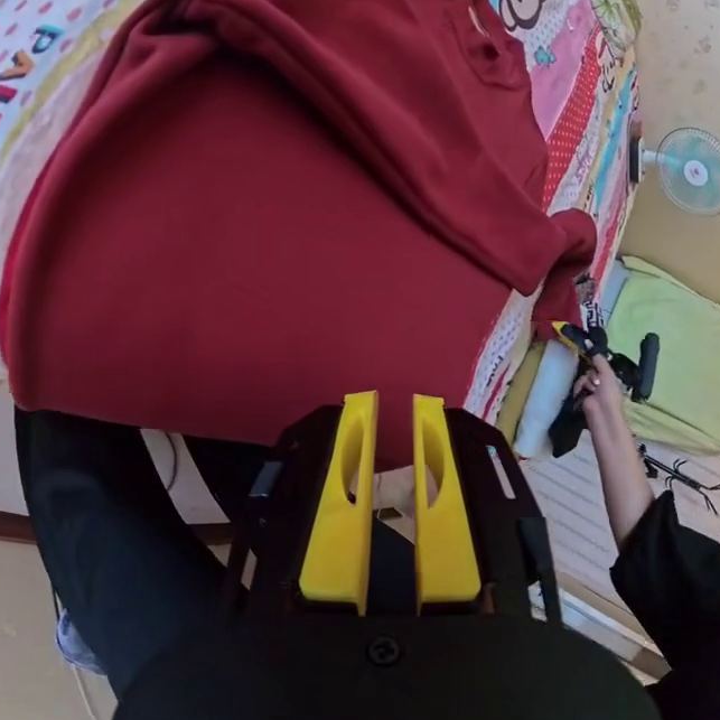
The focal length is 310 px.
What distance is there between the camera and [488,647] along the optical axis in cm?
3.7

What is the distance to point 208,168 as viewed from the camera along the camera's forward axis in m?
0.168

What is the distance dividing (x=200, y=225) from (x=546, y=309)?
27.65 inches

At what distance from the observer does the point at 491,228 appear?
34.9 centimetres

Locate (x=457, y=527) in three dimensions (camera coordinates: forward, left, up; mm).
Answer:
(68, -24, -41)

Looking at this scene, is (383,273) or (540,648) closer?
(540,648)

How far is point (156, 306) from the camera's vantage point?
0.175m

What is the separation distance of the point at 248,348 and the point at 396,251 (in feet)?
0.530

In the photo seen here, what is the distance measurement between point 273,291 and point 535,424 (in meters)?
0.677

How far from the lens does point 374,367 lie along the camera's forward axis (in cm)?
31.6

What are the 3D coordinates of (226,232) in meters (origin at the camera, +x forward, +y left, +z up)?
(0.192, 0.088, 0.085)

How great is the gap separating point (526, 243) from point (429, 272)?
18.4cm

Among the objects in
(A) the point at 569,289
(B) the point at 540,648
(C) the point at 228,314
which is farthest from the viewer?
(A) the point at 569,289

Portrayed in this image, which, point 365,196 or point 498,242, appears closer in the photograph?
point 365,196

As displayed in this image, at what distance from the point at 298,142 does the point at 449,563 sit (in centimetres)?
25.2

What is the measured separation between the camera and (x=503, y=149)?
12.90 inches

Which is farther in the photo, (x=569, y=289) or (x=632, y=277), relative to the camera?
(x=632, y=277)

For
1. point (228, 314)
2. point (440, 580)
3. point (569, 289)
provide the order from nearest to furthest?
1. point (440, 580)
2. point (228, 314)
3. point (569, 289)

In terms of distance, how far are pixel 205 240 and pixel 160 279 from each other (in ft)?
0.120

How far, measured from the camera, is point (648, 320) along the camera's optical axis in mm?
1609

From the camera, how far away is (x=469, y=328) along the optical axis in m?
0.413

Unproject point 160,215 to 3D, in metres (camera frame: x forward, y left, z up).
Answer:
(0.159, 0.119, 0.088)

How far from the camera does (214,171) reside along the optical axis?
17.1cm
